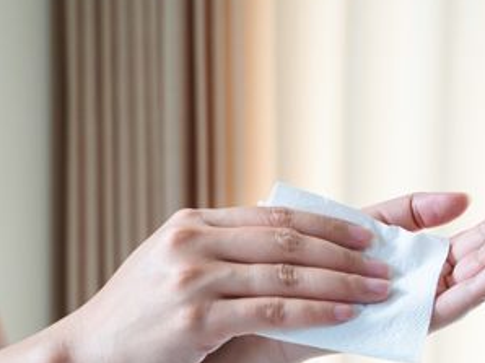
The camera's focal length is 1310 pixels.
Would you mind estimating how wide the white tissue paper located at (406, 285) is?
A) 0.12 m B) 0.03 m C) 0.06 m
A
